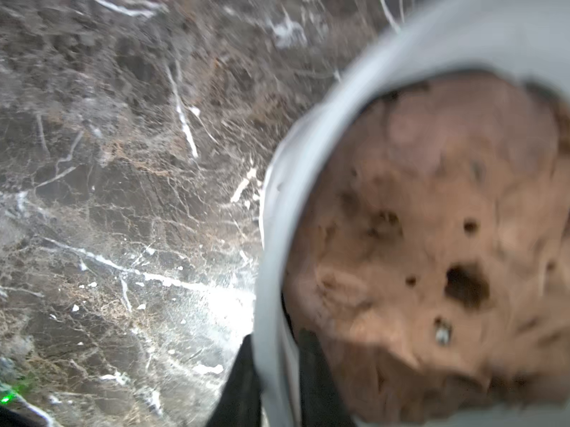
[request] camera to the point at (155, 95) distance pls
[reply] About 227 mm.
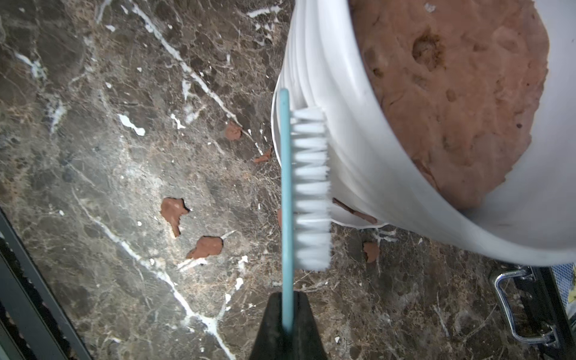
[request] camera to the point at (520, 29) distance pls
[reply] About 135 mm.
